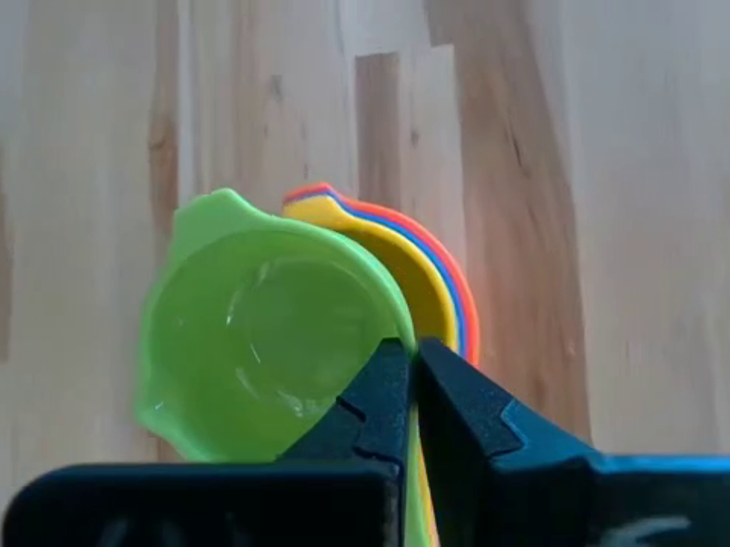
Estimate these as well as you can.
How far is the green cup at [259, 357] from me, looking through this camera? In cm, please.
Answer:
13.2 cm
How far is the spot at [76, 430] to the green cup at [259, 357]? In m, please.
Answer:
0.159 m
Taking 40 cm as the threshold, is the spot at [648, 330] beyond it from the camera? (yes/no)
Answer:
No
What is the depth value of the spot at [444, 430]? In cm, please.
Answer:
7.8 cm
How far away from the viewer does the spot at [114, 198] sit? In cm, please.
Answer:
24.0 cm
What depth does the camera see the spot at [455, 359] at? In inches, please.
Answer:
3.6 in
